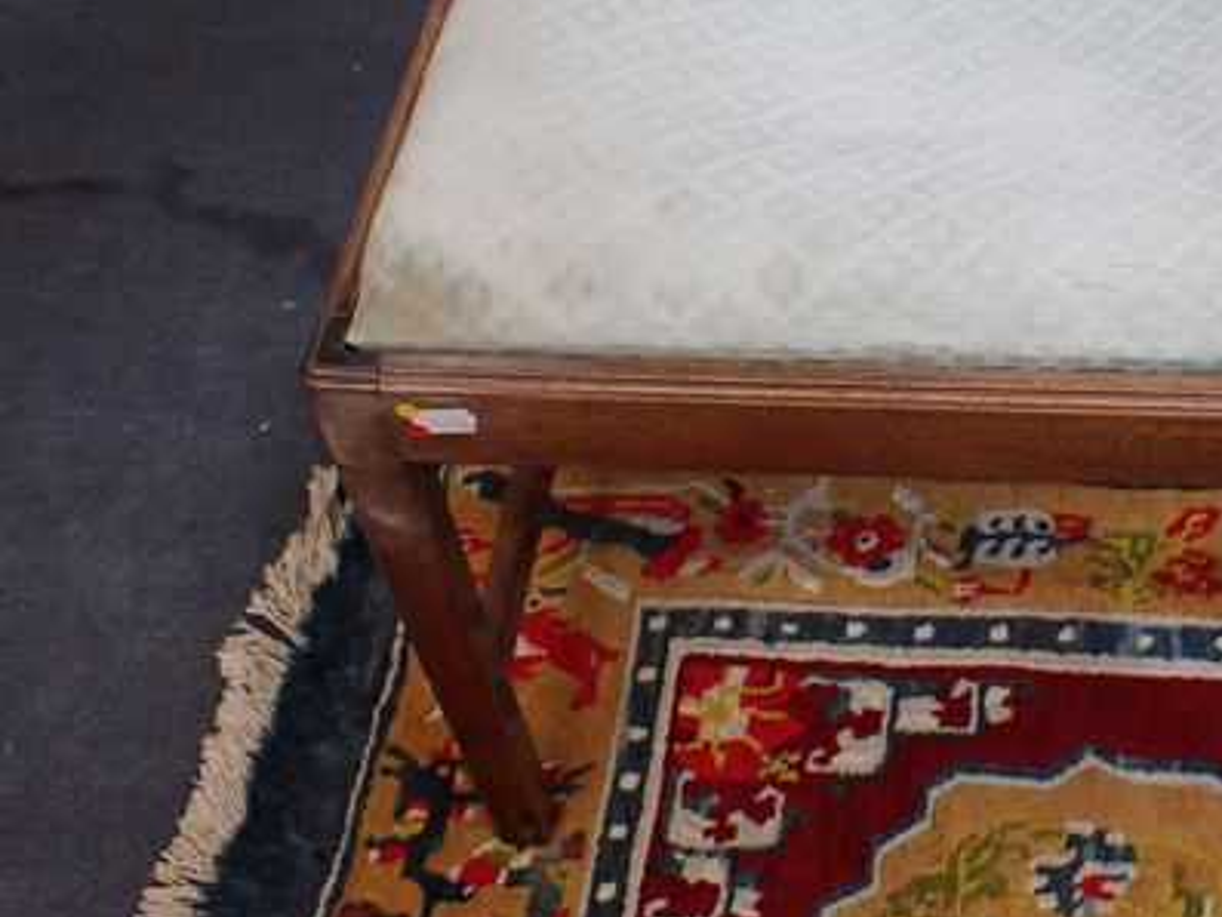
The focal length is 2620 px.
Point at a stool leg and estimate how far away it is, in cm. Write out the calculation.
Location: (438, 610)
Edge pixels: (346, 395), (540, 841)
Size in the image = √((540 − 346)² + (841 − 395)²) = 486 px
Real size ≈ 23.3 cm
Distance from the camera = focal length × real size / size in the image = 2620 × 23.3 / 486 = 125.6 cm
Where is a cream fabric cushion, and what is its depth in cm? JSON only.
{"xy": [971, 93], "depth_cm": 121.1}
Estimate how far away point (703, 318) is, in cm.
112.5
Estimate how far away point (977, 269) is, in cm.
112.8
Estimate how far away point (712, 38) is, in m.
1.210
